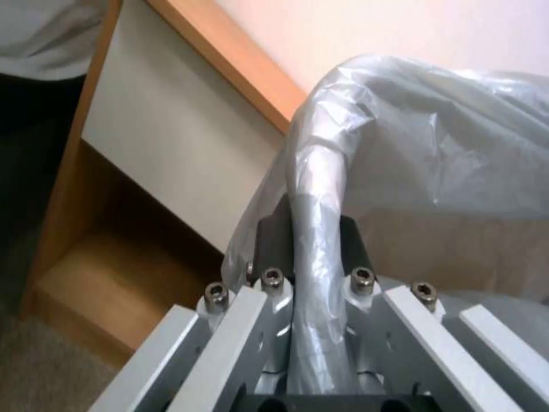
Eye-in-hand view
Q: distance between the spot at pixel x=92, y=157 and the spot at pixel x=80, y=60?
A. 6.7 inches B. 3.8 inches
B.

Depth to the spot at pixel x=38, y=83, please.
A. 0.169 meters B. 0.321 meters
B.

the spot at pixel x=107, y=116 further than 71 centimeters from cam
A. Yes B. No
B.

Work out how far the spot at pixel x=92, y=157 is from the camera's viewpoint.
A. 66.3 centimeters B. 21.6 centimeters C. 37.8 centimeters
C.

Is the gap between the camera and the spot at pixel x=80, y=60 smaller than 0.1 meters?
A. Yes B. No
B.

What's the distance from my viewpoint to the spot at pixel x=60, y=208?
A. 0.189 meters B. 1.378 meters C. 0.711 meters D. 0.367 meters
D.

